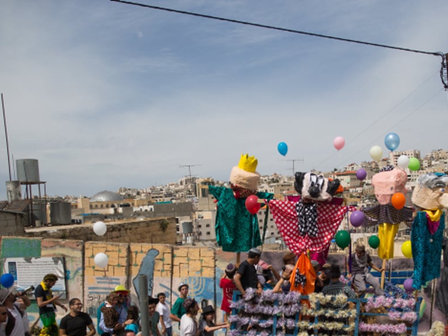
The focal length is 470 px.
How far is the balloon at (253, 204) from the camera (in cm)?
810.2
